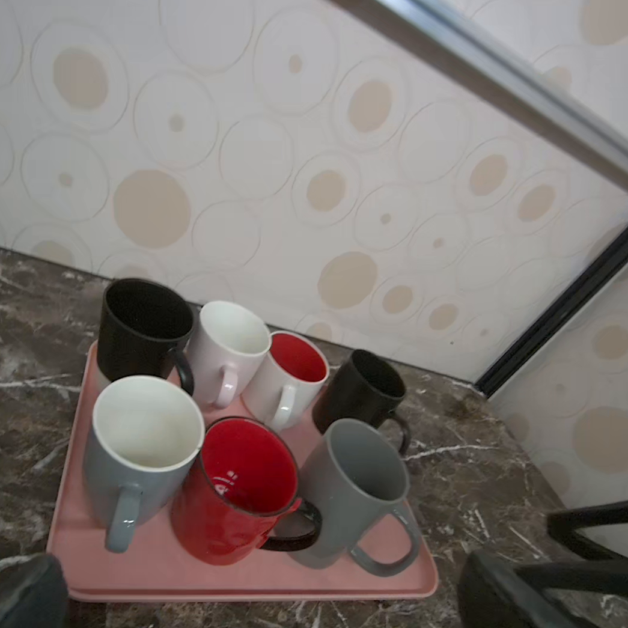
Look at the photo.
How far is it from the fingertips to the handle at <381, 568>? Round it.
32 cm
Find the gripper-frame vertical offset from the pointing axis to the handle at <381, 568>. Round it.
down 24 cm
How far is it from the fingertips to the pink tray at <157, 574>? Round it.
26 cm
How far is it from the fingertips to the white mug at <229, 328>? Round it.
37 cm
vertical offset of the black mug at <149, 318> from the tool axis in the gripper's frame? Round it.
down 8 cm
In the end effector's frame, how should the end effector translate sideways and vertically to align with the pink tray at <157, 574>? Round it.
left 8 cm, down 21 cm
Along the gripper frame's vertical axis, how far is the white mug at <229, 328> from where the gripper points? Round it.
down 10 cm
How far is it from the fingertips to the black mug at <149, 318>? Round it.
35 cm
